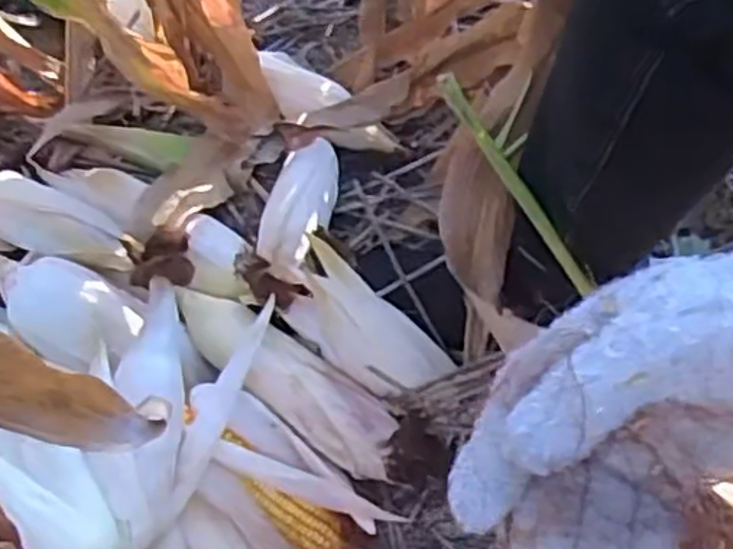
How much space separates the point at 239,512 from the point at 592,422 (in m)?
0.396

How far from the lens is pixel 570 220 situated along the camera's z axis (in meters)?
0.547

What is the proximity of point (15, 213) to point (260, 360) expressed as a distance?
240 millimetres

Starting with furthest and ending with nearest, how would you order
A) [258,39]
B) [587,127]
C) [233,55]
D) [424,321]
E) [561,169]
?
1. [258,39]
2. [233,55]
3. [424,321]
4. [561,169]
5. [587,127]

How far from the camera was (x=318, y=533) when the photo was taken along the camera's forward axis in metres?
0.639

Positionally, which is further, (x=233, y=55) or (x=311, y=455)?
(x=233, y=55)

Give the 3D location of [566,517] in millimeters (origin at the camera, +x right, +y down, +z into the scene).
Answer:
(75, 91, 326)

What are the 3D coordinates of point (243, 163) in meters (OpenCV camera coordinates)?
(-0.104, -0.094, 0.732)

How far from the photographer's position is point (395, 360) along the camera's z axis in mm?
656

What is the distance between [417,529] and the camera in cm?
66.3

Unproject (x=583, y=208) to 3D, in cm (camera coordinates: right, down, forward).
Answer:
(13.2, -4.0, 52.4)

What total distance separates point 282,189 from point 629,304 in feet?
1.594

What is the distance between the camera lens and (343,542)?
64.1 centimetres

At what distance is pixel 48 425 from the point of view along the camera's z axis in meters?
0.271

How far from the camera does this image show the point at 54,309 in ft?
2.132

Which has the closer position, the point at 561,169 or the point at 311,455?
the point at 561,169

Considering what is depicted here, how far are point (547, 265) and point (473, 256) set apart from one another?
0.176 feet

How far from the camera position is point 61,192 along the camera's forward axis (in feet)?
2.396

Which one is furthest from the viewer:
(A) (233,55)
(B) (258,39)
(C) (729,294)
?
(B) (258,39)

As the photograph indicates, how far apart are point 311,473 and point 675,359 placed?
15.55 inches

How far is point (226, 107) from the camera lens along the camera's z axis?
83.9 cm

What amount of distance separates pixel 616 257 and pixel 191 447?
0.327 meters
